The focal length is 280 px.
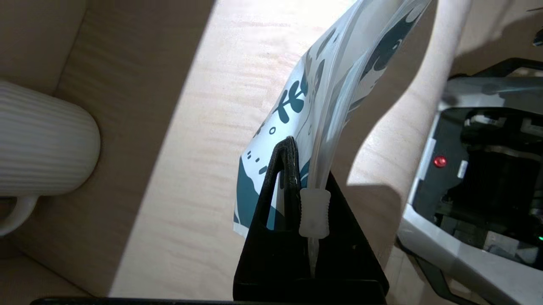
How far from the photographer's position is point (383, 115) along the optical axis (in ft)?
0.671

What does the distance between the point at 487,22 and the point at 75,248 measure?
3.990ft

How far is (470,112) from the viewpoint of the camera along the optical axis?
25.94 inches

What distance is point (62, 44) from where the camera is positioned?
28.0cm

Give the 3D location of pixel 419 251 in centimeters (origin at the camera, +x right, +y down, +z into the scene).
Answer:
(35.3, 22.7, 64.7)

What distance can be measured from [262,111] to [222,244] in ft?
0.374

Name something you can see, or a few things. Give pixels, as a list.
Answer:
- bag (339,84)
- white slider (314,212)

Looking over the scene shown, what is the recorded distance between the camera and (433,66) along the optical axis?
0.667 ft

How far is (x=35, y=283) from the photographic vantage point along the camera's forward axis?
0.246 meters

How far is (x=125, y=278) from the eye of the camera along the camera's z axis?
0.245m

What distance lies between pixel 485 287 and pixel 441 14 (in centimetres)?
65.6

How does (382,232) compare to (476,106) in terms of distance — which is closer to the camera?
(382,232)

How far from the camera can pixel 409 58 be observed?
0.204 metres

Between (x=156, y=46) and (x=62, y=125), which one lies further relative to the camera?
(x=156, y=46)

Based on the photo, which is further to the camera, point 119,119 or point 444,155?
point 444,155

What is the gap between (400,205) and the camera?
0.204m

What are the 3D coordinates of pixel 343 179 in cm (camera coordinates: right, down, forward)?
(5.5, 1.8, 20.7)

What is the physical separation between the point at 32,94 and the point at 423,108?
1.002 ft
